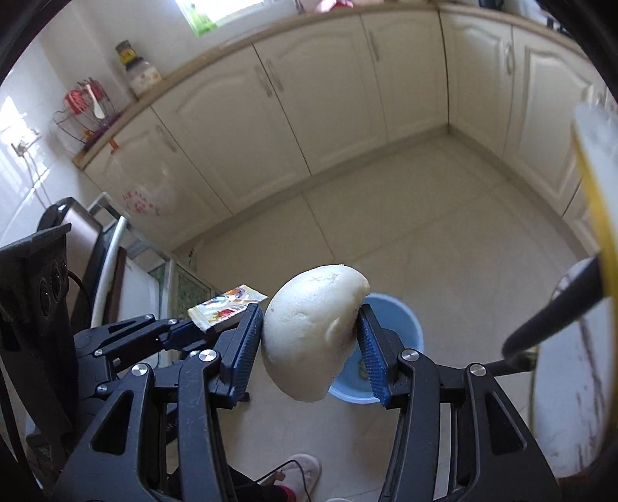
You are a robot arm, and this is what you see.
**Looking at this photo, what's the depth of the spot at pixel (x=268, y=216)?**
around 1.191 metres

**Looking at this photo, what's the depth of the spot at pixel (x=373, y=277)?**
around 0.832 metres

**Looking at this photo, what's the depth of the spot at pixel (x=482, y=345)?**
around 0.557 metres

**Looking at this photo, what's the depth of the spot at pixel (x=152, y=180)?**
around 0.853 metres

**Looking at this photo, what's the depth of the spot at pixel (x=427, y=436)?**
around 0.040 metres

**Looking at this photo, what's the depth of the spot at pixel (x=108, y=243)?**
around 0.475 metres

